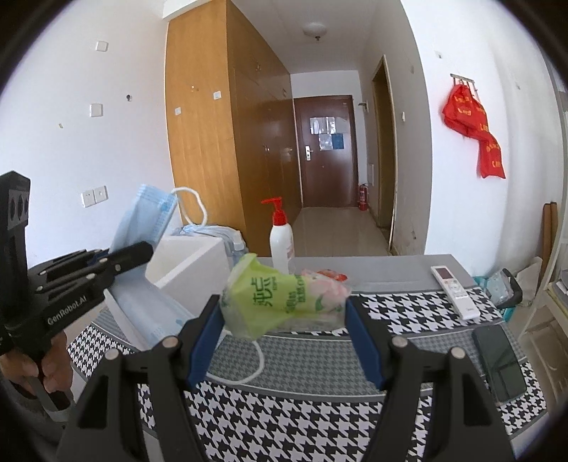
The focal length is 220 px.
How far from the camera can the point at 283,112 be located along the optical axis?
262.0 cm

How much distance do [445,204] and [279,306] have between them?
56.34 inches

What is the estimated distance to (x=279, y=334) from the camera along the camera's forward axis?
34.5 centimetres

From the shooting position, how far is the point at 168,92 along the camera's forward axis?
1.240 metres

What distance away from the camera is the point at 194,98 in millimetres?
1244

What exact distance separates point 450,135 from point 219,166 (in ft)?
5.083

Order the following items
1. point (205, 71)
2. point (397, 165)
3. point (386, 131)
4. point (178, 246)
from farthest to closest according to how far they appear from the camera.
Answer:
1. point (386, 131)
2. point (397, 165)
3. point (205, 71)
4. point (178, 246)

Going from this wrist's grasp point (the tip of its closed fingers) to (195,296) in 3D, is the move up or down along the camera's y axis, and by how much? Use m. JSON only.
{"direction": "down", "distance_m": 0.037}

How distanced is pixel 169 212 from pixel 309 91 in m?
3.968

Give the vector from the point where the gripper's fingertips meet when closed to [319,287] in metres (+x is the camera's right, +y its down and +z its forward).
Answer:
(0.016, -0.014, -0.026)

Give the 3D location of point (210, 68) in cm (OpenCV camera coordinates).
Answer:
(-52.9, -124.1, 112.6)

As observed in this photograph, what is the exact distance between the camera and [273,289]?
9.9 centimetres

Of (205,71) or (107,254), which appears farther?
(205,71)

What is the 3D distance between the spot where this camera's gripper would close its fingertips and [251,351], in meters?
0.238

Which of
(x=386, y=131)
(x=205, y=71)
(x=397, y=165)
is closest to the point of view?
(x=205, y=71)

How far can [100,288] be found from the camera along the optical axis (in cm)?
10.0

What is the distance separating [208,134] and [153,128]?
1.466 ft

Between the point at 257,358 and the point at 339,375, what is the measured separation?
0.420ft

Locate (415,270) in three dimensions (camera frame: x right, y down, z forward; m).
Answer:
(0.322, 0.072, 0.464)

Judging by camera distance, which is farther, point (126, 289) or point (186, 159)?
point (186, 159)

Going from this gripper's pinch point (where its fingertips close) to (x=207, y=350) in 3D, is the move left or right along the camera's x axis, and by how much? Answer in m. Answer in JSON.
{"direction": "left", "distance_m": 0.032}

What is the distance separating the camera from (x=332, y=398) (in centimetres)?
22.4

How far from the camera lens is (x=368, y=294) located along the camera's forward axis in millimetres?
416

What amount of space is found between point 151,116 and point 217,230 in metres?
1.036

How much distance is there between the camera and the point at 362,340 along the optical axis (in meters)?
0.080

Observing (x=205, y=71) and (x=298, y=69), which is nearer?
(x=205, y=71)

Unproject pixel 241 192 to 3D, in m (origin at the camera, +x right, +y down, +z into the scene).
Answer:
(-0.301, -0.349, 1.496)
